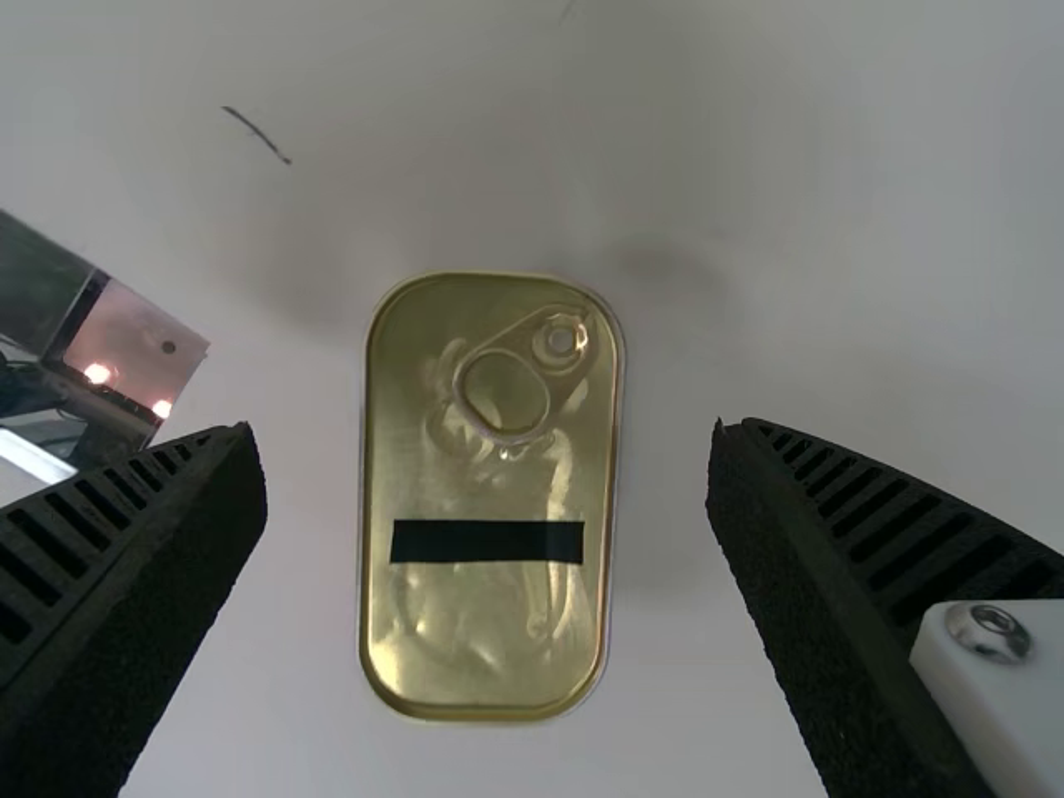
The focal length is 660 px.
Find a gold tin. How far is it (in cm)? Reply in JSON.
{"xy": [492, 369], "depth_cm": 18.4}
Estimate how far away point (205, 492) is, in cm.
9.4
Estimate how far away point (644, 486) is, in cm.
19.7
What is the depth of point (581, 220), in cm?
18.7
